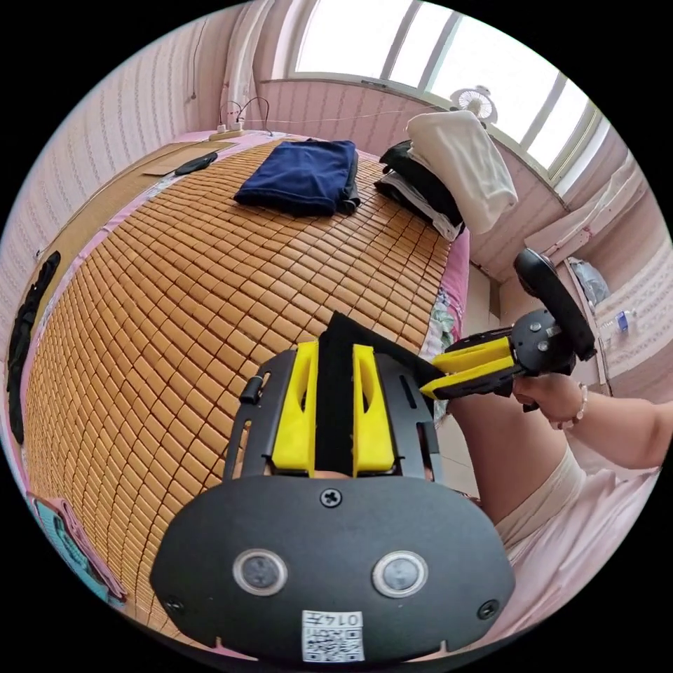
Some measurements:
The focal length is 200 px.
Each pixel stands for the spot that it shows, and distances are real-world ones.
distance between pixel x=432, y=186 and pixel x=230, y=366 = 622 mm
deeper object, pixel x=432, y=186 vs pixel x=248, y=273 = Pixel x=432, y=186
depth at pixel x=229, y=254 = 328 mm
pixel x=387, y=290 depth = 357 mm
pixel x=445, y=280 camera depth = 406 mm
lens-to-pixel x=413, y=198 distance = 449 mm
